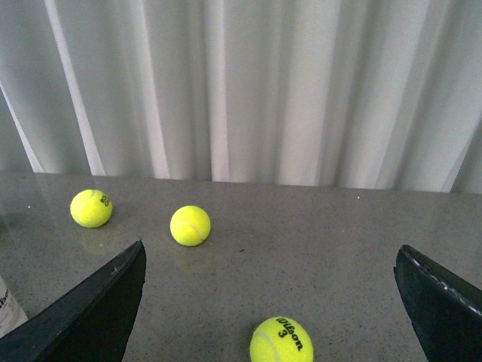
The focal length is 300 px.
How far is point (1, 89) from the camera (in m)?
0.619
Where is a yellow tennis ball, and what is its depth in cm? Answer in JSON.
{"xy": [280, 339], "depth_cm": 29.6}
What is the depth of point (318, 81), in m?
0.586
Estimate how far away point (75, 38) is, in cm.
55.6
